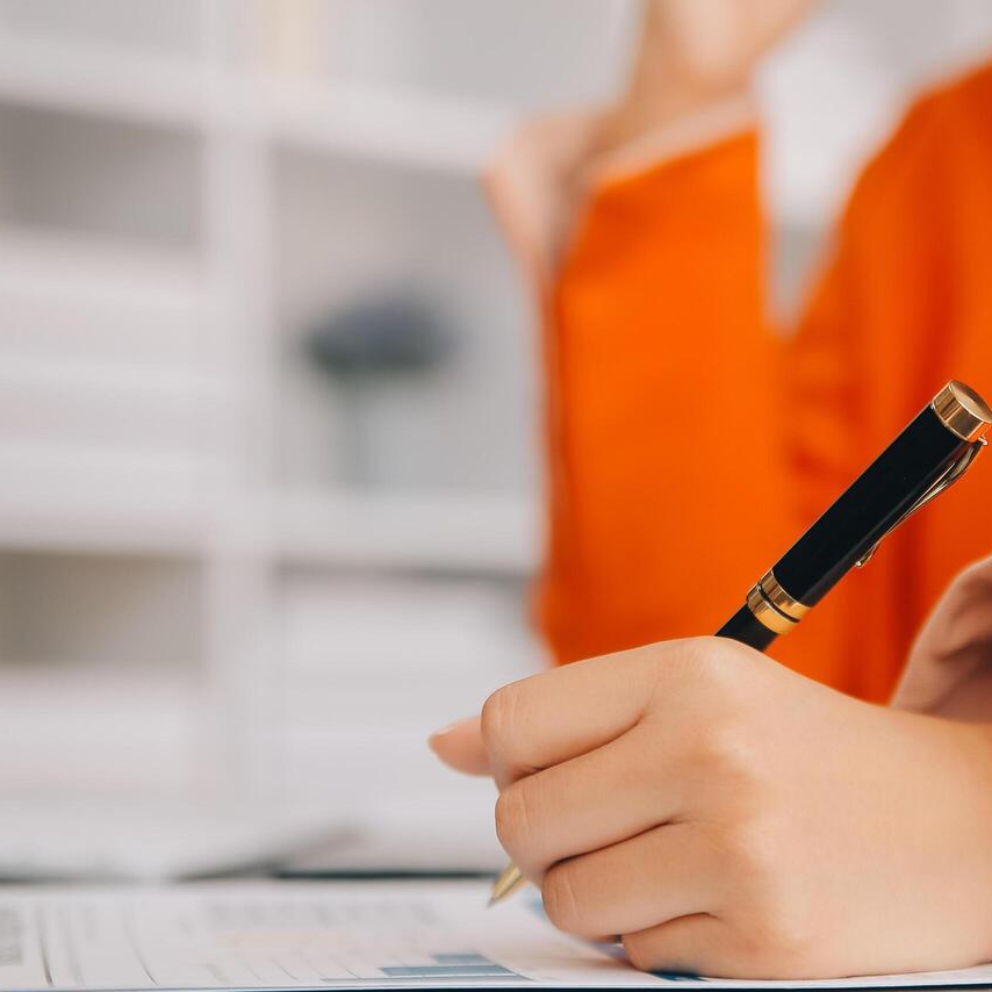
Q: open gripper how much for the black pen (cm)? Just the number.
A: 1.2
Q: How long would the black pen be if I held it up to a ruler (cm)? Just the number.
A: 13.2
Q: Report the depth value at the black pen. [cm] Just the number.
A: 43.8
